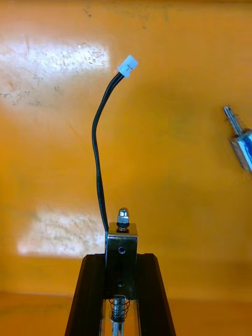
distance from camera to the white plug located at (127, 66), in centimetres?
Maybe 14.8 cm.
